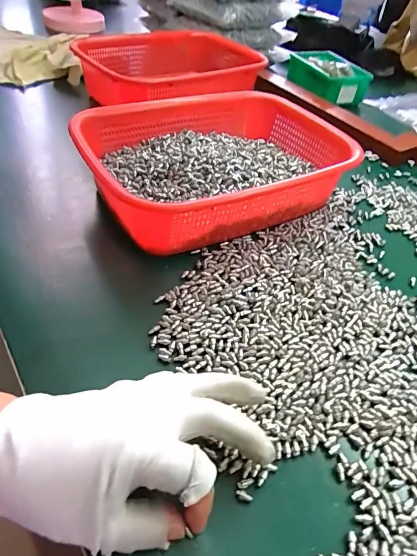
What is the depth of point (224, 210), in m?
0.391
